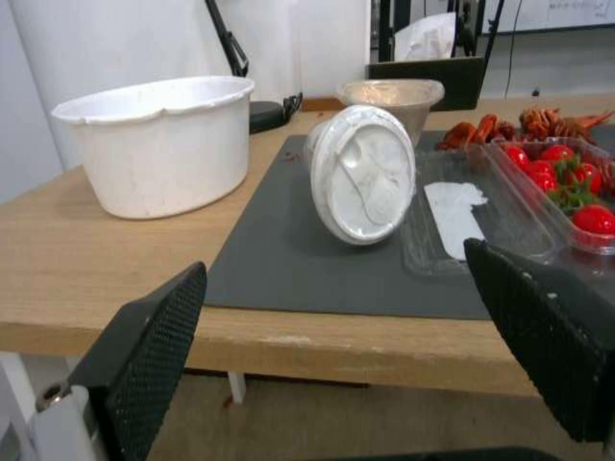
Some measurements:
Please verify whether the lens is less than 6 inches from the spot at pixel x=454, y=305. Write 1 for yes and 0 for no.
0
Find the distance between the spot at pixel x=179, y=405 and the spot at pixel x=414, y=426. Give it in inches.
Roughly 31.1 inches
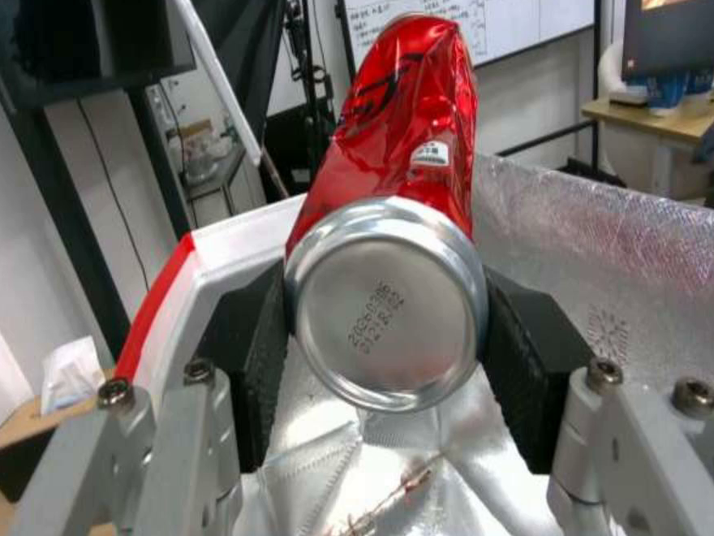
Please verify whether the lens is less than 20 inches from the spot at pixel x=134, y=56. Write 1 for yes and 0 for no.
0
Find the distance between the spot at pixel x=287, y=121 and the spot at pixel x=134, y=56. Give it in inches.
Roughly 71.3 inches
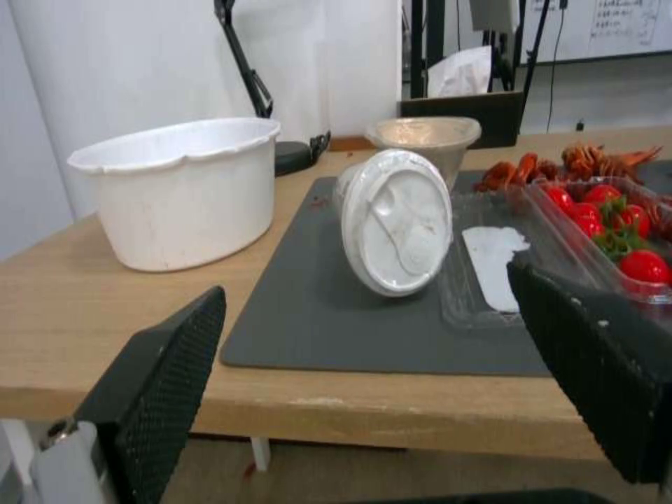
Please verify whether the lens is less than 200 inches from the spot at pixel x=652, y=99. Write 1 for yes and 0 for no.
1
Find the distance between the spot at pixel x=617, y=40 and the spot at pixel x=589, y=68. Give it in inches.
Roughly 9.2 inches
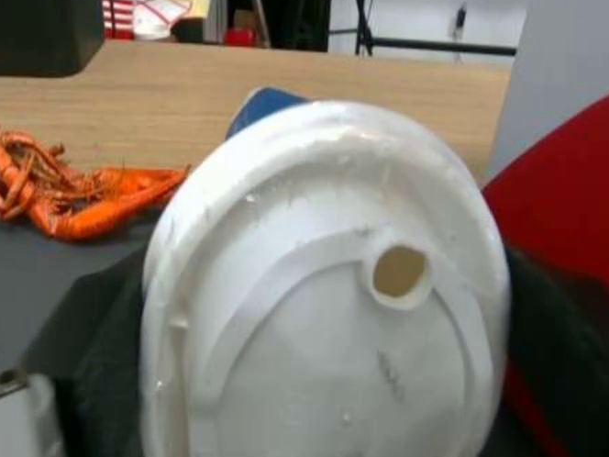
Please verify whether the lens is less than 2 inches from the spot at pixel x=595, y=413. Write 1 for yes and 0 for no.
0
Find the distance between the spot at pixel x=314, y=315 and the blue-and-white paper cup at x=323, y=322. Give it in inches.
Roughly 0.1 inches
